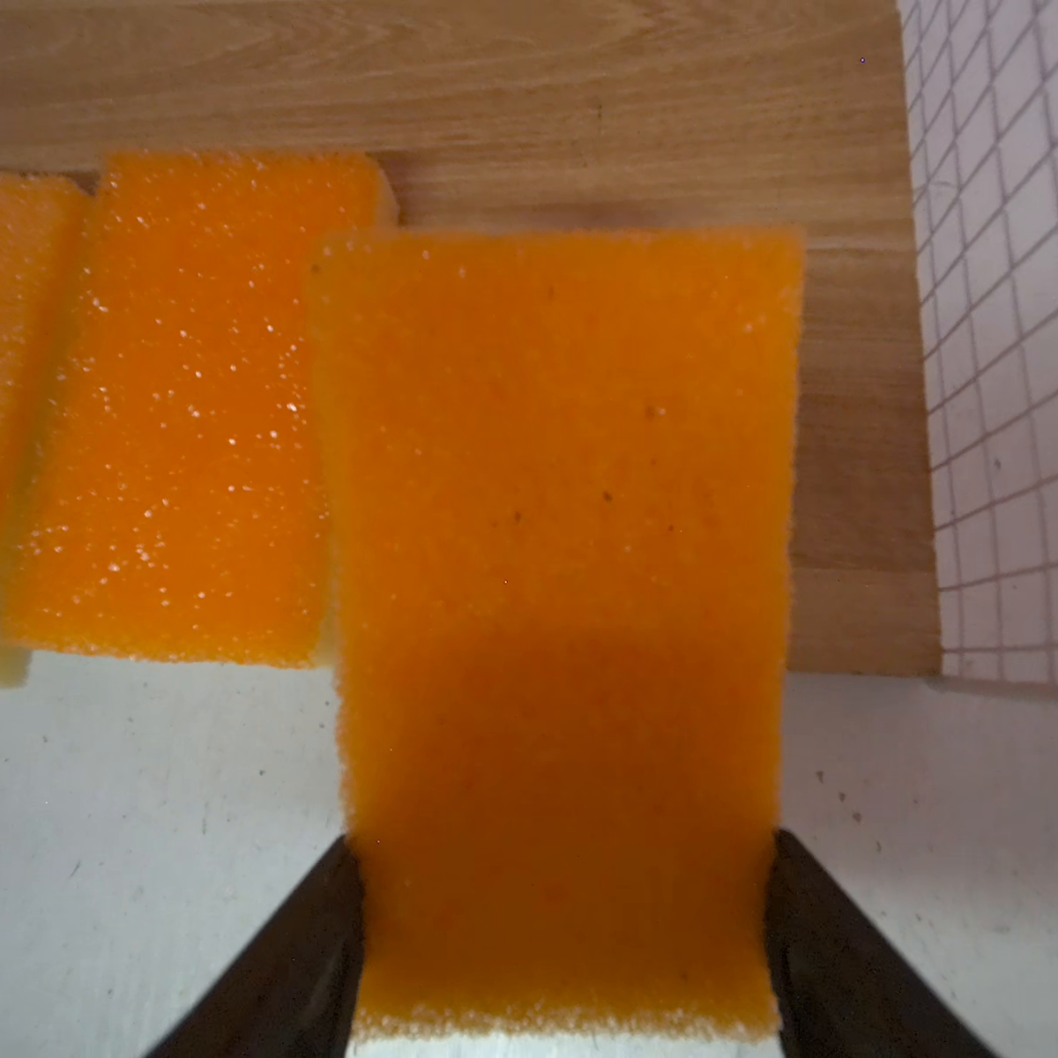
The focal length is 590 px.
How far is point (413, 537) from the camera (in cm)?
8.3
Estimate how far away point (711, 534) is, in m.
0.082
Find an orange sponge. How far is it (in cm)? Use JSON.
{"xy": [555, 383], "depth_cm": 8.1}
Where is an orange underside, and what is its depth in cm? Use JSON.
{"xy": [173, 556], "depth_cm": 12.8}
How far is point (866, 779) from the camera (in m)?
0.140
